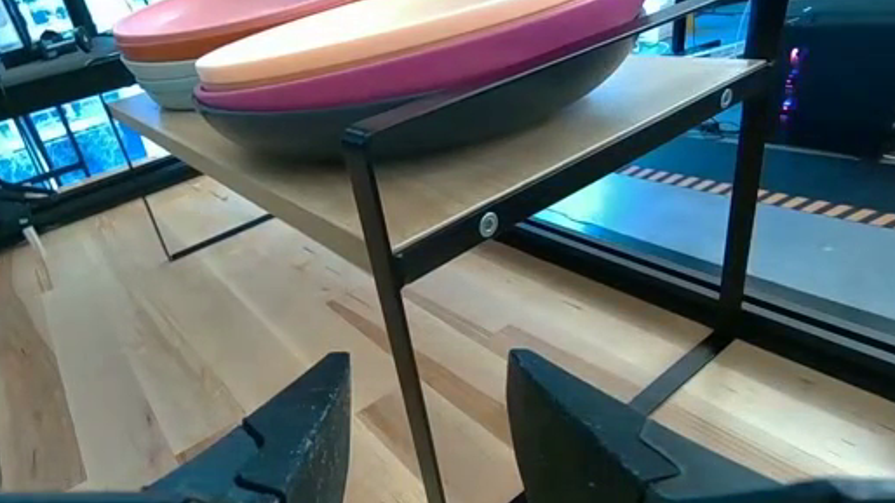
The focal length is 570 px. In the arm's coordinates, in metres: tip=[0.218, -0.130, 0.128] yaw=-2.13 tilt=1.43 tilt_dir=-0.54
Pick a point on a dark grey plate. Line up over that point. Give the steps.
Dark grey plate: at (420, 127)
Where the gripper would land: below the picture
Offset right in the picture ≈ 0.007 m
Offset up in the picture ≈ 0.080 m
Picture right, in the arm's axes = (cos(yaw), sin(yaw)) = (cos(-2.13), sin(-2.13)) = (-0.531, -0.848)
Picture up, in the arm's axes = (-sin(yaw), cos(yaw)) = (0.848, -0.531)
Move = offset right × picture right + offset up × picture up = 0.007 × (-0.531, -0.848) + 0.080 × (0.848, -0.531) = (0.064, -0.048) m
New position = tip + move = (0.218, -0.130) + (0.064, -0.048) = (0.282, -0.178) m
Distance to move = √(0.064² + (-0.048)²) = 0.080 m
Lined up before moving (within 0.02 m)? 0.080 ≥ 0.02, so no
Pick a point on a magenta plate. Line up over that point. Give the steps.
Magenta plate: at (472, 60)
Where the gripper would land: below the picture
Offset right in the picture ≈ 0.026 m
Offset up in the picture ≈ 0.099 m
Picture right, in the arm's axes = (cos(yaw), sin(yaw)) = (cos(-2.13), sin(-2.13)) = (-0.531, -0.848)
Picture up, in the arm's axes = (-sin(yaw), cos(yaw)) = (0.848, -0.531)
Move = offset right × picture right + offset up × picture up = 0.026 × (-0.531, -0.848) + 0.099 × (0.848, -0.531) = (0.070, -0.075) m
New position = tip + move = (0.218, -0.130) + (0.070, -0.075) = (0.288, -0.205) m
Distance to move = √(0.070² + (-0.075)²) = 0.103 m
Lined up before moving (within 0.02 m)? 0.103 ≥ 0.02, so no
